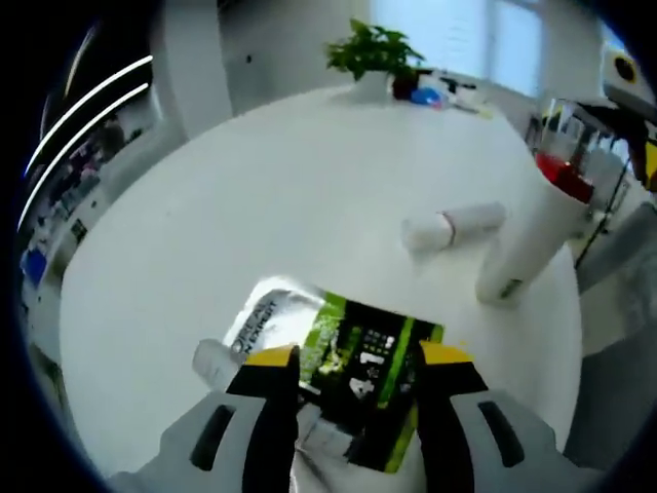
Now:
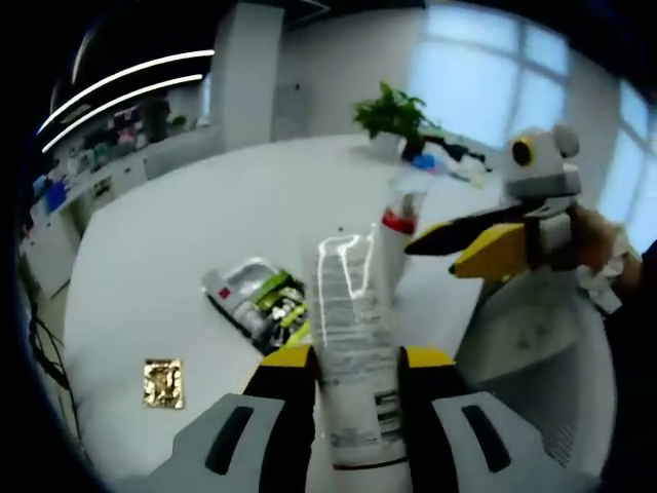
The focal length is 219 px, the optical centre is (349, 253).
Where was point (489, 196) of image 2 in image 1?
[503, 127]
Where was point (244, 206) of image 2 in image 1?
[224, 196]
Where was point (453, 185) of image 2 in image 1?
[461, 118]
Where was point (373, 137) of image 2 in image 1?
[357, 78]
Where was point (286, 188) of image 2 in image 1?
[275, 155]
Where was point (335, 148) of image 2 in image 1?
[314, 101]
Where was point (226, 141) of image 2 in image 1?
[188, 135]
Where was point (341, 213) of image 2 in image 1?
[369, 168]
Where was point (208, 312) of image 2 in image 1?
hidden
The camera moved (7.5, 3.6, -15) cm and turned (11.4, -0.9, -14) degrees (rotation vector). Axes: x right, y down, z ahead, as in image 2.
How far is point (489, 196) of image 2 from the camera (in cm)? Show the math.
Match in image 1: (503, 127)
Lens distortion: too large to triangulate
Depth by eye: about 76.3 cm
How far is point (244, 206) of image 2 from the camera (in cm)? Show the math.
Match in image 1: (224, 196)
Lens distortion: too large to triangulate
Depth by eye: about 46.4 cm
